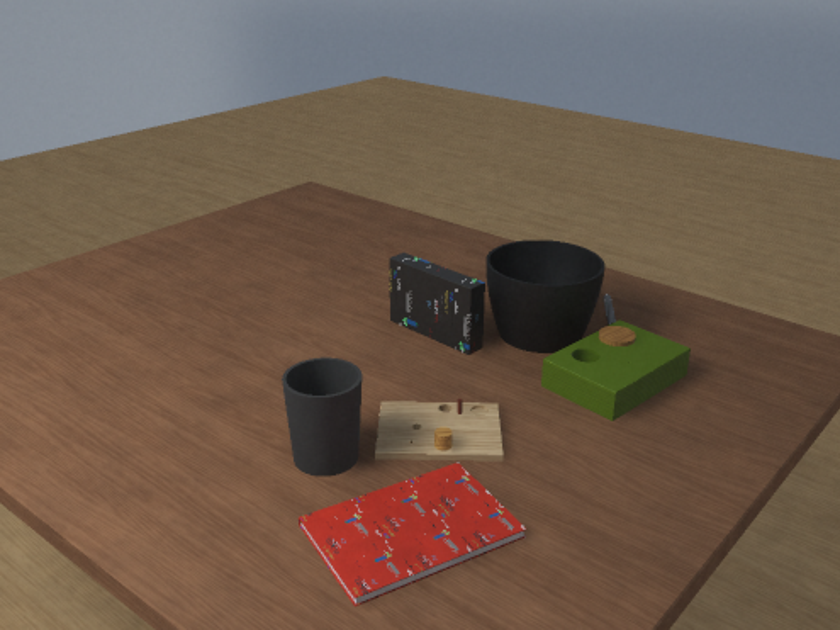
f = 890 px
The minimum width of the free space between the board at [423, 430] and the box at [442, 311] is 133 mm.
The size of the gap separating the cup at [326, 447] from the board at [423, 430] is 18 mm.
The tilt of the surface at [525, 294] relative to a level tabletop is 85°.
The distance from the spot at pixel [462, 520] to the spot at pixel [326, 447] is 166 mm.
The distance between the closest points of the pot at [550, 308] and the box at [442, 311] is 15 mm.
